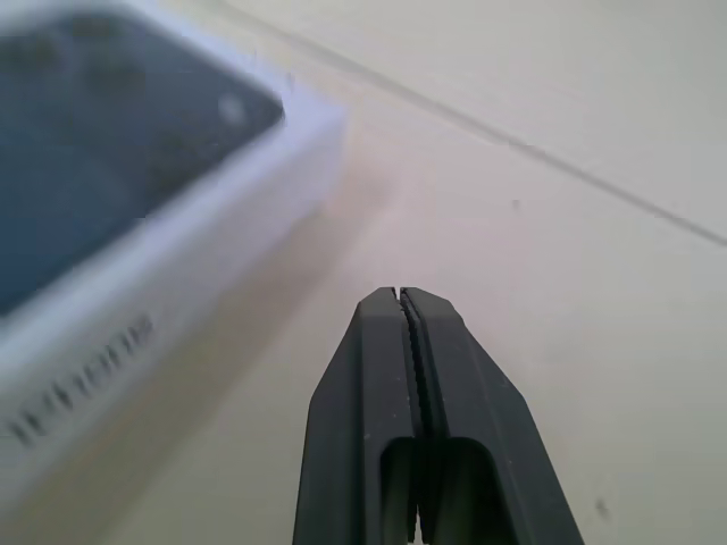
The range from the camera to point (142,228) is 9.5 cm.
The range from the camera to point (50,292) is 8.5 cm.
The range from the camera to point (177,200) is 10.0 cm.
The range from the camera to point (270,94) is 12.7 cm.
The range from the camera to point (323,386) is 6.8 cm.
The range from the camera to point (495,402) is 6.4 cm.
